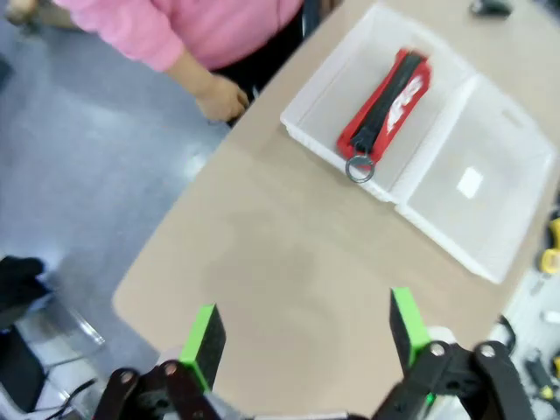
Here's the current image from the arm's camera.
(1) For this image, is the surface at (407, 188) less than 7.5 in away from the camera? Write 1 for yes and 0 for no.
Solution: 0
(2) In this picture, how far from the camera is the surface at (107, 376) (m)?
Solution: Approx. 1.354 m.
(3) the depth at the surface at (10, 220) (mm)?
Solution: Approx. 1471 mm.
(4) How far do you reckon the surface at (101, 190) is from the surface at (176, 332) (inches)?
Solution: Approx. 50.1 in.
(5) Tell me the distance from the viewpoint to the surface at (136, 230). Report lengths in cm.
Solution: Approx. 143.8 cm.
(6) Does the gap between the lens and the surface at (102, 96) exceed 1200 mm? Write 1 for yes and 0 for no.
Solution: 1
